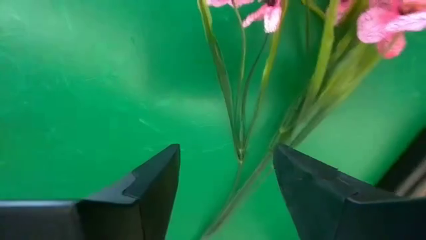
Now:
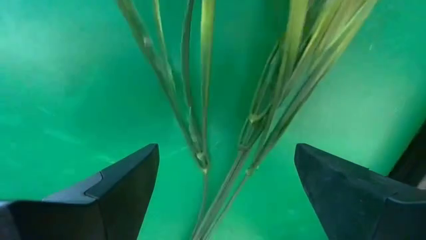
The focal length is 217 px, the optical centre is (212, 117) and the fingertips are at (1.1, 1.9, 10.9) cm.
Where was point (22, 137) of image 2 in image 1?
[124, 121]
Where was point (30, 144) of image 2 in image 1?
[128, 126]
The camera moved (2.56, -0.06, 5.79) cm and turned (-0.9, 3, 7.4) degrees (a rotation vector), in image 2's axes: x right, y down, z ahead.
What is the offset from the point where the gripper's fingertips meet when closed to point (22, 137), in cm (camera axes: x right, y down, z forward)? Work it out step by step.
Match in image 1: (124, 121)
Lens distortion: small
Without the rotation = (124, 121) rotated by (0.9, -3, -7.4) degrees = (112, 130)
Disparity in x = 112 - 22 = 90 px
Pixels from centre = 112 - 212 = -100 px
Depth = (focal length * move right - pixels from centre * move ahead) / disparity = (217 * 2.56 - (-100) * 5.79) / 90 = (555.52 - (-579)) / 90 = 1134.52 / 90 = 12.6 cm
Right of the camera ~ -11.2 cm
Down from the camera ~ 1.2 cm
Offset = (right, down, depth) - fingertips = (-11.2, 1.2, 12.6) - (1.1, 1.9, 10.9) = (-12.3, -0.7, 1.7) cm
Between the fingers? no
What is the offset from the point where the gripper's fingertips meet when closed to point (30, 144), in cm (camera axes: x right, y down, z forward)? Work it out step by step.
Match in image 1: (128, 126)
Lens distortion: small
Without the rotation = (128, 126) rotated by (0.9, -3, -7.4) degrees = (116, 134)
Disparity in x = 116 - 30 = 86 px
Pixels from centre = 116 - 212 = -96 px
Depth = (focal length * move right - pixels from centre * move ahead) / disparity = (217 * 2.56 - (-96) * 5.79) / 86 = (555.52 - (-555.84)) / 86 = 1111.36 / 86 = 12.9 cm
Right of the camera ~ -11.0 cm
Down from the camera ~ 1.6 cm
Offset = (right, down, depth) - fingertips = (-11.0, 1.6, 12.9) - (1.1, 1.9, 10.9) = (-12.1, -0.3, 2.0) cm
Between the fingers? no
